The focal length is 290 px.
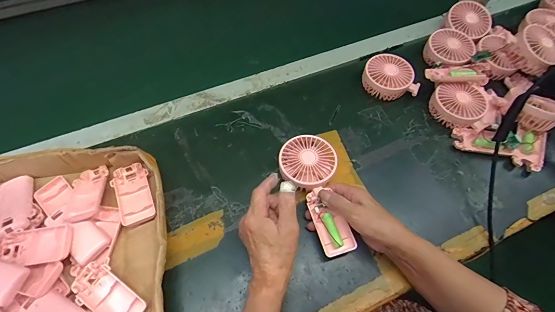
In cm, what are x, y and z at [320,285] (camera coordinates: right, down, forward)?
(5.9, 17.6, 40.0)

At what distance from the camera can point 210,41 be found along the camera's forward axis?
0.787 metres

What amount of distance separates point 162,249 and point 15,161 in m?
0.266

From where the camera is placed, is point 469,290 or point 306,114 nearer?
point 469,290

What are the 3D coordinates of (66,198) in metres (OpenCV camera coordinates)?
(-0.308, 0.063, 0.427)

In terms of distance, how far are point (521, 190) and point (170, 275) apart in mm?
564

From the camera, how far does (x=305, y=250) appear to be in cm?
42.4

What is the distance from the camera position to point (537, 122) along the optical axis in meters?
0.496

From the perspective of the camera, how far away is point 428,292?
375 millimetres

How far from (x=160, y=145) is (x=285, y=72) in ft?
0.894

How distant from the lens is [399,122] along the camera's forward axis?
533 mm

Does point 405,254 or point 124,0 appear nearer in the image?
point 405,254

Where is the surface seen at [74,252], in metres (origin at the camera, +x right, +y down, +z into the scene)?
(-0.266, 0.127, 0.382)

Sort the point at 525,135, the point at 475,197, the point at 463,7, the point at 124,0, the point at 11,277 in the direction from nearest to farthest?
1. the point at 11,277
2. the point at 475,197
3. the point at 525,135
4. the point at 463,7
5. the point at 124,0

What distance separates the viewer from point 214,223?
43.6cm

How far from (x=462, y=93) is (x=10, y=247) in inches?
28.66

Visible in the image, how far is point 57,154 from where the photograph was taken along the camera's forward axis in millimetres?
422

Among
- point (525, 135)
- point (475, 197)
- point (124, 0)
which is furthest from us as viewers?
point (124, 0)

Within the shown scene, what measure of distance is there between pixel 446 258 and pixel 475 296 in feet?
0.168

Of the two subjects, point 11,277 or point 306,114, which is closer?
point 11,277

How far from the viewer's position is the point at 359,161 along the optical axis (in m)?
0.495

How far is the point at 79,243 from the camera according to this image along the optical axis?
0.386 metres

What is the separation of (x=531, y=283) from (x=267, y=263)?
1522 mm
